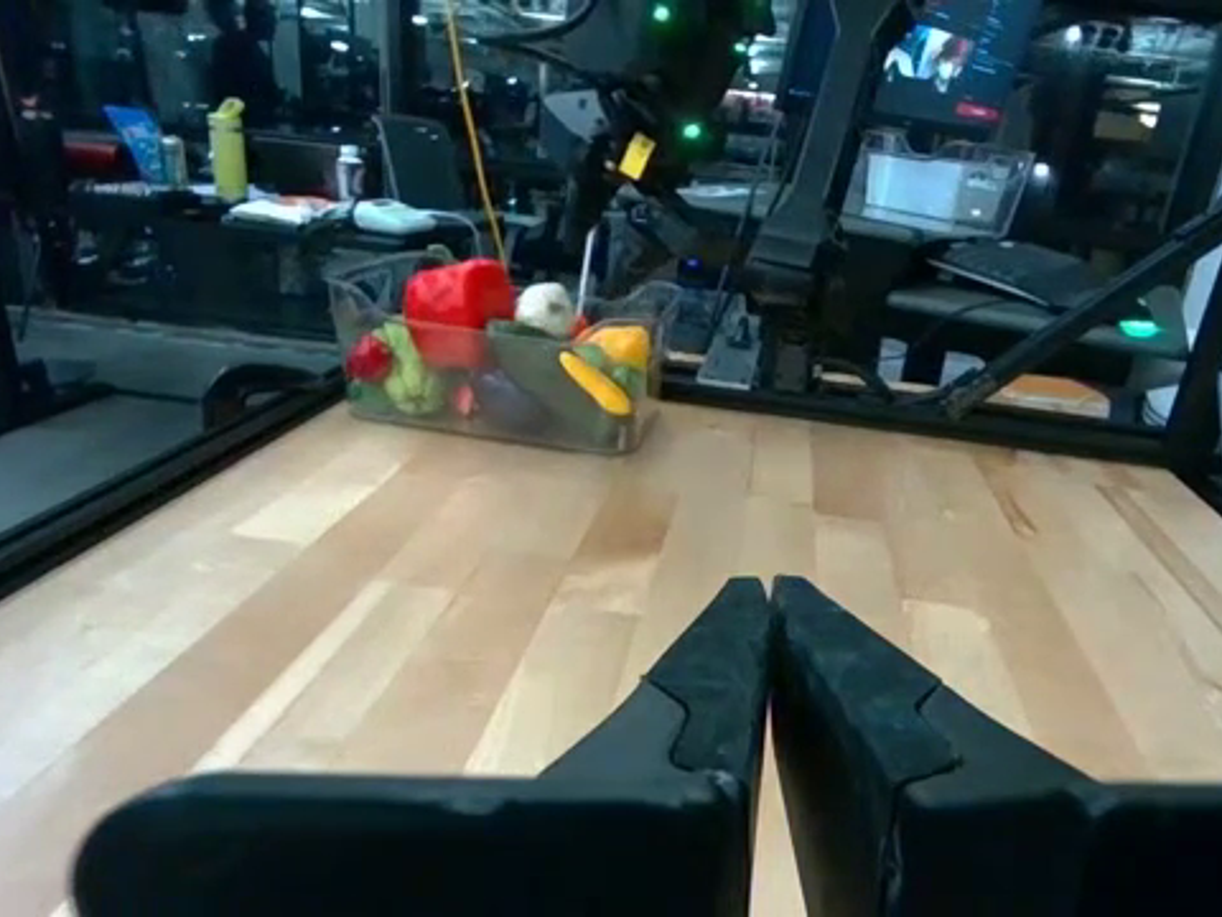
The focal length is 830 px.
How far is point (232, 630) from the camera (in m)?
0.374
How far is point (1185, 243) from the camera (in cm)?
66.3
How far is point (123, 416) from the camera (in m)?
2.718
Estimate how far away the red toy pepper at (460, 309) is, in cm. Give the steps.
Real size ~ 7.8 cm
Edge pixels: (451, 267), (473, 369)
Size in the image = sqrt((473 - 451)**2 + (369 - 267)**2) = 104 px
Depth = focal length * real size / size in the image = 830 * 7.8 / 104 = 62.2 cm
